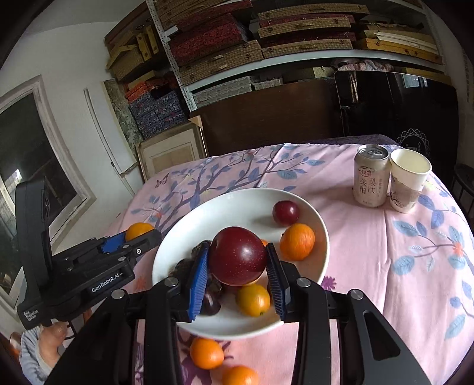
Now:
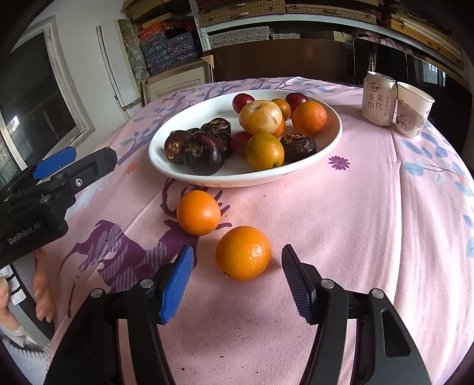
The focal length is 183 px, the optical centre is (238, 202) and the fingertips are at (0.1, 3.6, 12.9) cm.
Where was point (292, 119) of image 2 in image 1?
[280, 247]
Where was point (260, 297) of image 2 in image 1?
out of view
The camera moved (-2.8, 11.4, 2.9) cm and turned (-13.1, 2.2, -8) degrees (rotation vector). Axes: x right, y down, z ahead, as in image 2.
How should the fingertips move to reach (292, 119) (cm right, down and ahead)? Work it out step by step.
In image 1: (280, 247)
Lens distortion: too large to triangulate
Depth by eye: about 20.4 cm
Right of the camera: about 6.8 cm
Down from the camera: about -10.2 cm
Offset = (right, down, depth) - fingertips = (6.8, -10.2, 20.4) - (0.1, 3.6, 12.9) = (6.7, -13.8, 7.5) cm
Between the fingers? no
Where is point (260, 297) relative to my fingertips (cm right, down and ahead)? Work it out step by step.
In image 1: out of view, so can't triangulate
Depth by eye: about 11.4 cm
Right of the camera: about 1.6 cm
Down from the camera: about 6.6 cm
Offset = (right, down, depth) - fingertips = (1.6, 6.6, 11.4) - (0.1, 3.6, 12.9) = (1.5, 3.0, -1.5) cm
Between the fingers? no
